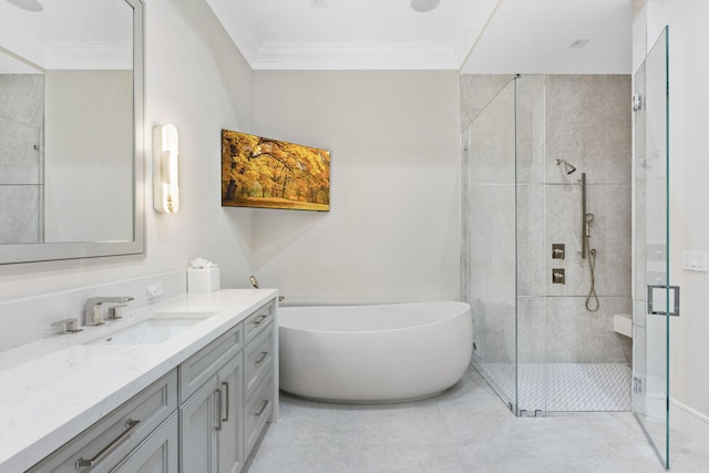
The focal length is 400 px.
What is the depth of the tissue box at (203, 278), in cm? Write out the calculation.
Edges: (186, 280), (220, 280)
Actual size ~ 19.9 cm
Apparent size = 220 - 186 = 34 px
Depth = focal length * actual size / apparent size = 400 * 19.9 / 34 = 234.1 cm
